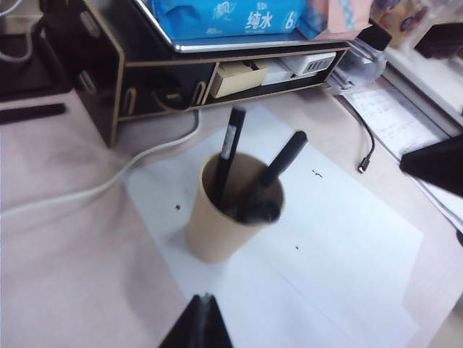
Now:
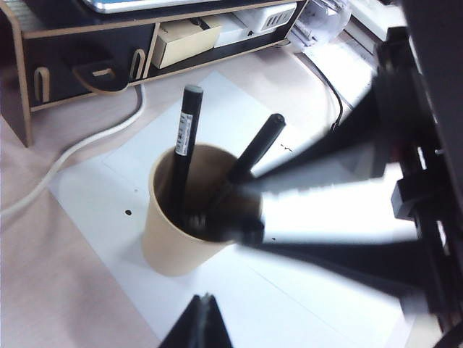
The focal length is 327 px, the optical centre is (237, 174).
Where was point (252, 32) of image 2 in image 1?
[295, 74]
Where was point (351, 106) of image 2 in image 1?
[383, 144]
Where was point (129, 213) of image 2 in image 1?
[178, 208]
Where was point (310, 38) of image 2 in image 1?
[347, 82]
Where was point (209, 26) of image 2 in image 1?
[258, 67]
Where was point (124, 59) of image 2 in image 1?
[190, 87]
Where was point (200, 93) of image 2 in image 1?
[244, 112]
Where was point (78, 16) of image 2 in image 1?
[162, 54]
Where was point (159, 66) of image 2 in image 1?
[215, 96]
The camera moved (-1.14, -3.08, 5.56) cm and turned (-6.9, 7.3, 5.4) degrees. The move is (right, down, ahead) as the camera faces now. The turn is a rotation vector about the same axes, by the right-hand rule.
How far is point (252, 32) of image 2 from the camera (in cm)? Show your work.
Match in image 1: (295, 74)
Lens distortion: small
With the camera's turn undone = (295, 74) rotated by (6.9, -7.3, -5.4) degrees = (243, 27)
Parallax in x = 243 - 252 = -9 px, too small to triangulate
Estimated depth ≈ 42.4 cm
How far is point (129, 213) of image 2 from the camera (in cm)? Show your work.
Match in image 1: (178, 208)
Lens distortion: small
With the camera's turn undone = (178, 208) rotated by (6.9, -7.3, -5.4) degrees = (136, 176)
Parallax in y = 176 - 213 = -37 px
Pixels from centre = 176 - 174 = 2 px
Depth = (focal length * move down - pixels from centre * move ahead) / parallax = (327 * (-3.08) - 2 * 5.56) / (-37) = (-1007.16 - 11.12) / (-37) = -1018.28 / (-37) = 27.5 cm
